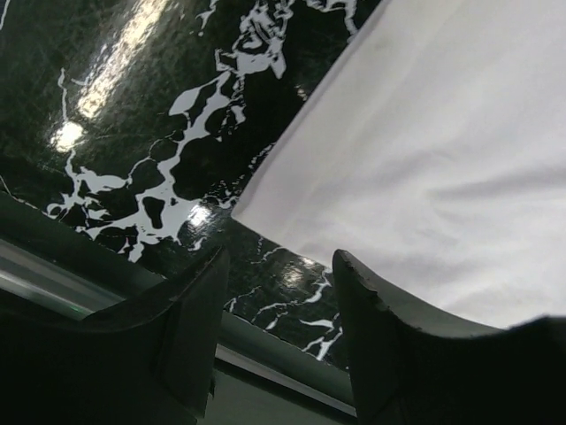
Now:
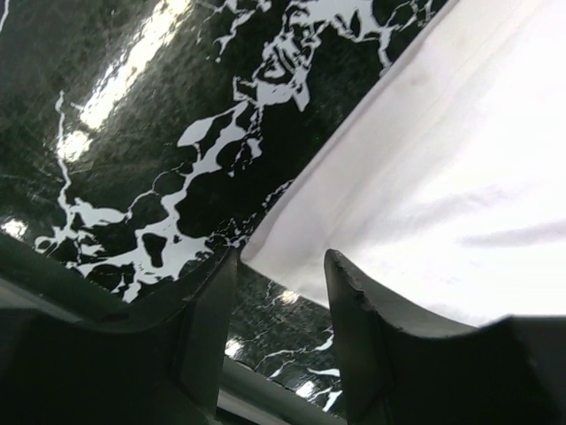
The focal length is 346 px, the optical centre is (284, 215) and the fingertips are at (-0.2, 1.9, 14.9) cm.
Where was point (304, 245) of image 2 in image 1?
[289, 203]
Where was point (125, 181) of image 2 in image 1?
[124, 150]
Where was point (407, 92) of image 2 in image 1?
[373, 56]
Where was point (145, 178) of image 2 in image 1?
[142, 146]
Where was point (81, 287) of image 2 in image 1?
[90, 250]
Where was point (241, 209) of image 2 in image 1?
[230, 171]
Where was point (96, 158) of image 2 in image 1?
[97, 129]
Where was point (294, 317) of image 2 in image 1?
[286, 272]
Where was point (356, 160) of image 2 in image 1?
[331, 122]
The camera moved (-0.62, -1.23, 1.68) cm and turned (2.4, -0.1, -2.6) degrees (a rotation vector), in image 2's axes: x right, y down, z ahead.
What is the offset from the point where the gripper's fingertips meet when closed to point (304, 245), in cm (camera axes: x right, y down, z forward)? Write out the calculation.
Same point in image 1: (289, 203)
Lens distortion: small
Without the rotation = (289, 203) rotated by (-2.4, 0.1, 2.6) degrees = (290, 218)
Parallax in y = 218 - 245 = -27 px
Pixels from centre = 218 - 215 = 3 px
Depth = (focal length × move down - pixels from centre × move ahead) / parallax = (346 × (-1.23) - 3 × 1.68) / (-27) = (-425.58 - 5.04) / (-27) = -430.62 / (-27) = 15.9 cm
Right of the camera = (x - centre x) × depth / focal length = (304 - 284) × 15.9 / 346 = 0.9 cm
Down from the camera = (y - centre y) × depth / focal length = (245 - 215) × 15.9 / 346 = 1.4 cm
From the fingertips = (right, down, depth) - fingertips = (0.9, 1.4, 15.9) - (-0.2, 1.9, 14.9) = (1.1, -0.5, 1.0) cm
Between the fingers? maybe
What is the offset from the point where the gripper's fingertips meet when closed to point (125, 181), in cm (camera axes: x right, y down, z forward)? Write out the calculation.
Same point in image 1: (124, 150)
Lens distortion: small
Without the rotation = (124, 150) rotated by (-2.4, 0.1, 2.6) degrees = (129, 158)
Parallax in y = 158 - 181 = -23 px
Pixels from centre = 158 - 215 = -57 px
Depth = (focal length × move down - pixels from centre × move ahead) / parallax = (346 × (-1.23) - (-57) × 1.68) / (-23) = (-425.58 - (-95.76)) / (-23) = -329.82 / (-23) = 14.3 cm
Right of the camera = (x - centre x) × depth / focal length = (125 - 284) × 14.3 / 346 = -6.6 cm
Down from the camera = (y - centre y) × depth / focal length = (181 - 215) × 14.3 / 346 = -1.4 cm
From the fingertips = (right, down, depth) - fingertips = (-6.6, -1.4, 14.3) - (-0.2, 1.9, 14.9) = (-6.4, -3.3, -0.6) cm
Between the fingers? no
